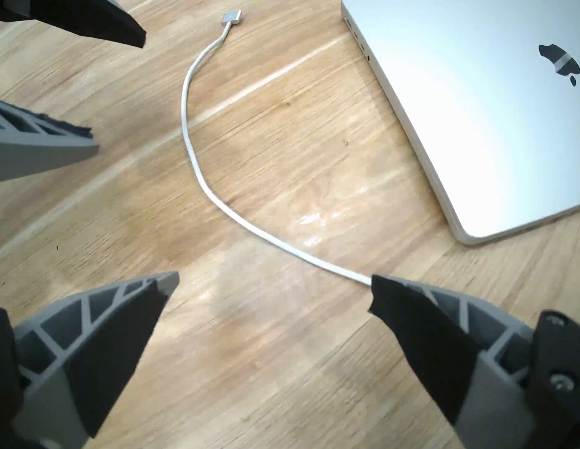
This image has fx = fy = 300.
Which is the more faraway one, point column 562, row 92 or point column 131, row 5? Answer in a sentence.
Of point column 562, row 92 and point column 131, row 5, the one with the larger depth is point column 131, row 5.
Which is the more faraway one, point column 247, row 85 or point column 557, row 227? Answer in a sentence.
Of point column 247, row 85 and point column 557, row 227, the one with the larger depth is point column 247, row 85.
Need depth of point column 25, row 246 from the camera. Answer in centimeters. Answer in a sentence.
Point column 25, row 246 appears at a camera distance of 18.0 centimetres.
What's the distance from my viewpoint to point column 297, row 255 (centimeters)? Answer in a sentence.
From the viewpoint of this photo, point column 297, row 255 is 16.9 centimetres away.
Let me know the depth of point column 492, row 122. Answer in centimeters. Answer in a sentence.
The distance between the camera and point column 492, row 122 comes out to 17.4 centimetres.
